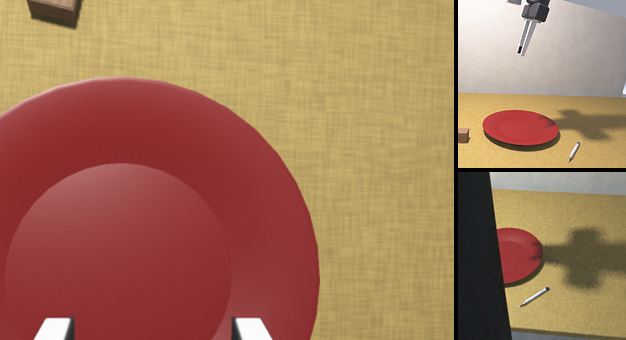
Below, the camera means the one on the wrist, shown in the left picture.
A straight line from the plate at pixel 111,244 to the spot at pixel 192,152 would be 8 cm long.
In camera coordinates, the plate at pixel 111,244 has a depth of 37 cm.
The camera is separated from the spot at pixel 452,12 by 44 cm.
The spot at pixel 192,152 has a depth from the camera of 38 cm.
In camera coordinates, the spot at pixel 136,327 has a depth of 38 cm.
Seen from the camera, the spot at pixel 322,216 lies at a depth of 42 cm.
